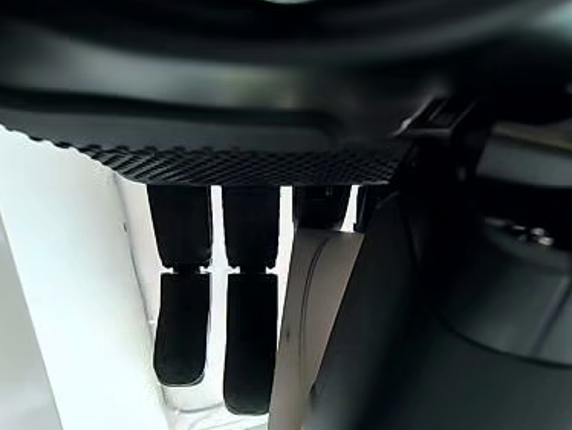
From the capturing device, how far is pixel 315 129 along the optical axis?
0.204 ft

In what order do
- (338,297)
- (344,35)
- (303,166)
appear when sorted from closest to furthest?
(344,35) < (303,166) < (338,297)

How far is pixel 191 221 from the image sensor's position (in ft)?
0.46

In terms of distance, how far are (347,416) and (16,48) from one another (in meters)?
0.07

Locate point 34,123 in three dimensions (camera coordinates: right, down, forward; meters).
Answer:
(-0.034, -0.012, 0.064)

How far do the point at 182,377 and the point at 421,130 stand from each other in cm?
10.7

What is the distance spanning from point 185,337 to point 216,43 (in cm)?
10.6

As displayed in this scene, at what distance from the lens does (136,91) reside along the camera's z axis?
0.06 metres

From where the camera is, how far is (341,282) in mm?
133

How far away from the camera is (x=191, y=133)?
0.216 feet

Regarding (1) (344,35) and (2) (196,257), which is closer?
(1) (344,35)

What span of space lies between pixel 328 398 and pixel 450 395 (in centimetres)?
2.4

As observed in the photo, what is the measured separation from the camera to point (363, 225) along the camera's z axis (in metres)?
0.13

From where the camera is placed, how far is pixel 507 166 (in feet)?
0.19

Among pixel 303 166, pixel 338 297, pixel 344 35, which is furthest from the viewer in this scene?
pixel 338 297

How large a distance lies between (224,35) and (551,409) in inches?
2.60

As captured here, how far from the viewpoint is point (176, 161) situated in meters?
0.09

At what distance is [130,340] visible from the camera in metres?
0.42

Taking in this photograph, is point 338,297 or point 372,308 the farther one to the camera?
point 338,297

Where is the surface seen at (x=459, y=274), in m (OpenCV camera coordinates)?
(0.023, 0.008, 0.061)

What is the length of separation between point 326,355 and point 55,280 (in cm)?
24.2

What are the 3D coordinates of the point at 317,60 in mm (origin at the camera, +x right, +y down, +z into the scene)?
(4, -17, 55)

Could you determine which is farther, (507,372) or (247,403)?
(247,403)
